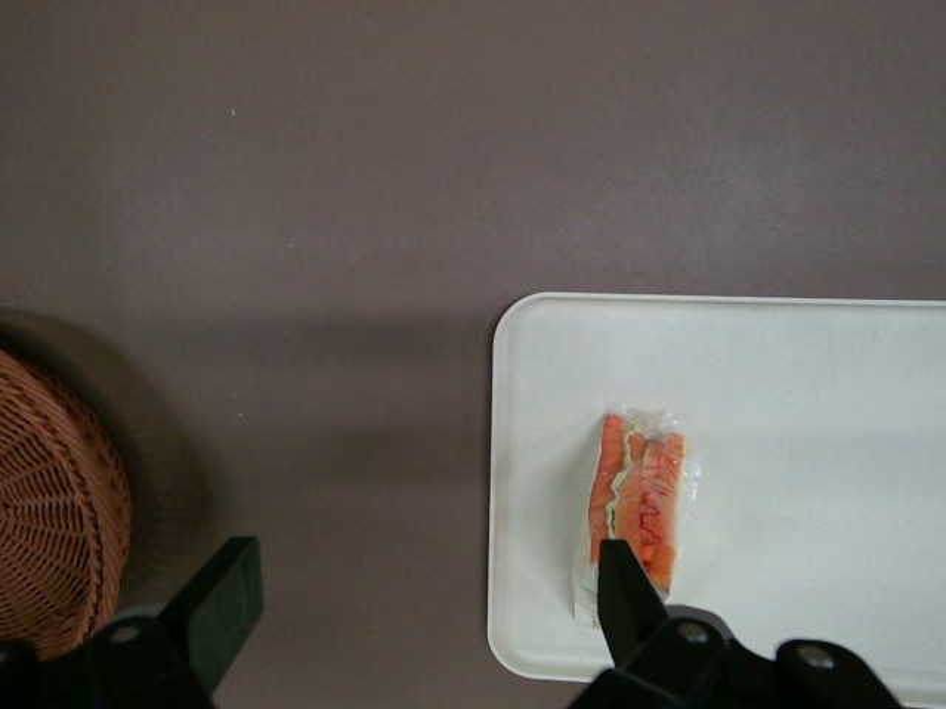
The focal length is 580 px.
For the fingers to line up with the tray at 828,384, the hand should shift 9.1 in to the right.
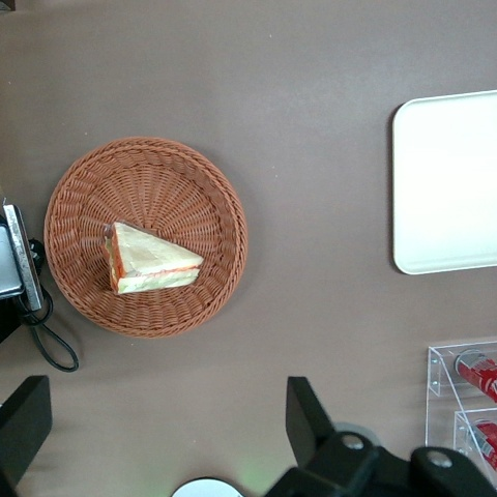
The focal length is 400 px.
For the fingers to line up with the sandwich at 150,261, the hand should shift 2.1 in to the left.
